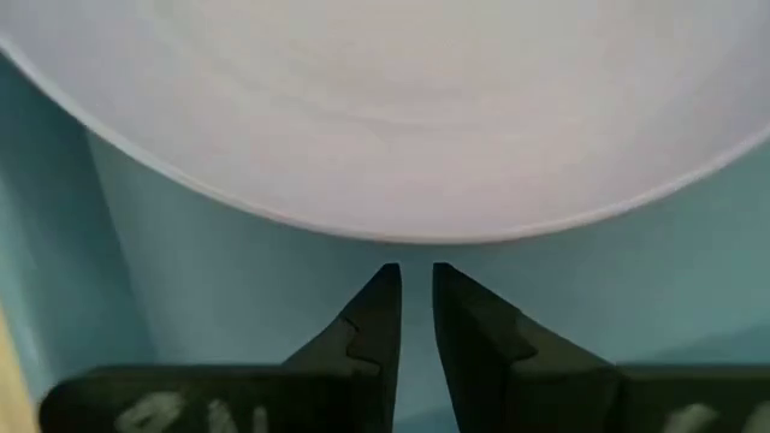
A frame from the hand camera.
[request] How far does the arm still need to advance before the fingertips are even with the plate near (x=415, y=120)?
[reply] 14 mm.
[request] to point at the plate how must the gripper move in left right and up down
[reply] You'd go 2 mm left and 43 mm up.
